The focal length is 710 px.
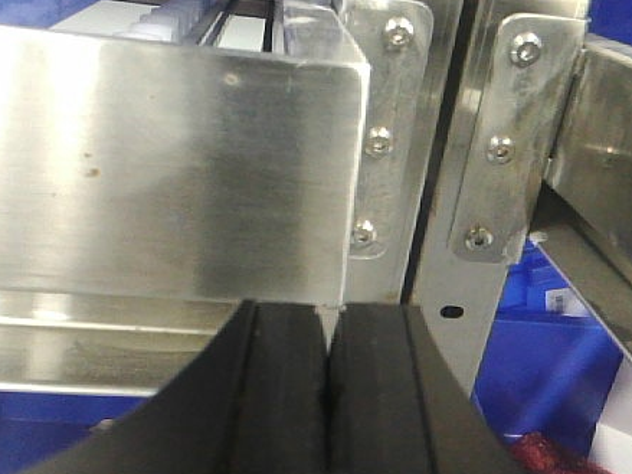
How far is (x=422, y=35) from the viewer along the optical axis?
28.6 cm

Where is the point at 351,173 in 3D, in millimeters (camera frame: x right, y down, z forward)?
(10, -17, 194)

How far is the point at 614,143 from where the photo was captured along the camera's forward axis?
0.289 m

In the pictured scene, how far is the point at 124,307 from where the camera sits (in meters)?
0.208

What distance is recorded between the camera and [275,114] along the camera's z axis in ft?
0.602

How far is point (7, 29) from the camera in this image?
173 mm

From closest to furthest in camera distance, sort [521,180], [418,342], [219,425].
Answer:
1. [219,425]
2. [418,342]
3. [521,180]

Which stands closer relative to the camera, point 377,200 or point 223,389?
point 223,389

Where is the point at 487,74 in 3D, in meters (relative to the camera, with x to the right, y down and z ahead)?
(0.071, -0.067, 0.290)

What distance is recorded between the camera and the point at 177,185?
0.184 meters

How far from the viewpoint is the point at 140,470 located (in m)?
0.066

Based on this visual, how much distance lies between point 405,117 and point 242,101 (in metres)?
0.145

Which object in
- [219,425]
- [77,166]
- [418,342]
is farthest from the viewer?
[77,166]

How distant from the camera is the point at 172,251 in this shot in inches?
7.57

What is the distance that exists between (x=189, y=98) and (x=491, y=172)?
0.176 m

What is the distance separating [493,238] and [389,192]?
0.062 metres

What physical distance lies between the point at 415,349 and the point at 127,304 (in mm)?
130

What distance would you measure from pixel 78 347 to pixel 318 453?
0.487 feet

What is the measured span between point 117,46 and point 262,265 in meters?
0.070

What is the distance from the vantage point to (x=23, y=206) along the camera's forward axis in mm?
181

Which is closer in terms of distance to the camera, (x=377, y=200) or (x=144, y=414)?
(x=144, y=414)

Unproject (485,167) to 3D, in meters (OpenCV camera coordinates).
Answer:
(0.076, -0.031, 0.315)

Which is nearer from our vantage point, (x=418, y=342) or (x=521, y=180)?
(x=418, y=342)
